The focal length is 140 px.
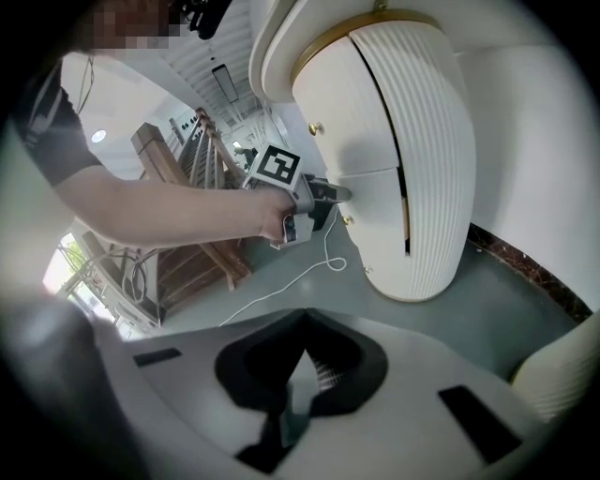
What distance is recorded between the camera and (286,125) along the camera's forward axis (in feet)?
7.592

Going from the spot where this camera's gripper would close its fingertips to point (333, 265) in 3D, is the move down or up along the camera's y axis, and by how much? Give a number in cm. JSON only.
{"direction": "down", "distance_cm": 9.8}

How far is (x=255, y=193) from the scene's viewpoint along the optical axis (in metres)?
0.195

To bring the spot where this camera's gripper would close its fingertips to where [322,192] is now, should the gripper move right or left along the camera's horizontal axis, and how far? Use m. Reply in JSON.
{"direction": "right", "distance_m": 0.039}

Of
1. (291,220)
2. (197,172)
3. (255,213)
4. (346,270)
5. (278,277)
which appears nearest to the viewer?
(255,213)

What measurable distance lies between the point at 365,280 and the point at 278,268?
577 mm

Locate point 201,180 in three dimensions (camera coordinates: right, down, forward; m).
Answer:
(-0.984, -0.559, 1.121)

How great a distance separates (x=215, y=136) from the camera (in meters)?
2.096

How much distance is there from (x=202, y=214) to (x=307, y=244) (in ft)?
2.941

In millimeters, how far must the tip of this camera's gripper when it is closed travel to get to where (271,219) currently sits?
138

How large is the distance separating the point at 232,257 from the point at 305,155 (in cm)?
228.0

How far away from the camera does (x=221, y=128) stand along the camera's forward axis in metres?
3.170

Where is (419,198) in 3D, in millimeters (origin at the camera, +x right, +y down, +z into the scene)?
(217, -76, 215)

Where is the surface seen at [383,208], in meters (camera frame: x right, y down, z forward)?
(0.163, -0.061, 0.262)

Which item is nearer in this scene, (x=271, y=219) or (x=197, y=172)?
(x=271, y=219)

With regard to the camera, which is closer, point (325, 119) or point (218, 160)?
point (325, 119)

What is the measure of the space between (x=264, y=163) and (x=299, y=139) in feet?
8.381

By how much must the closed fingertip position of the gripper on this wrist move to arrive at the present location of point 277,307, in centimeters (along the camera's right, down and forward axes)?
(-13.0, 31.7, 59.5)

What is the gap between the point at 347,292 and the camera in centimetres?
60.4

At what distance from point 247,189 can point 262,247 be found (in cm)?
118.9

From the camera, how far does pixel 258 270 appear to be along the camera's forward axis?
3.434 feet

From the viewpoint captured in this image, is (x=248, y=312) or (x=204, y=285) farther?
(x=204, y=285)

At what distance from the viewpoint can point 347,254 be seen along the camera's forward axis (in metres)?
0.781

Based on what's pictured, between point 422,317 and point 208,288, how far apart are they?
1.555m

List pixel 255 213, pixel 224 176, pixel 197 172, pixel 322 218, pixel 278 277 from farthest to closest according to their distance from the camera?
pixel 224 176 > pixel 197 172 > pixel 278 277 > pixel 322 218 > pixel 255 213

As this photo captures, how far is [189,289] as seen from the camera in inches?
44.82

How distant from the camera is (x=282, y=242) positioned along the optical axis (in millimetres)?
239
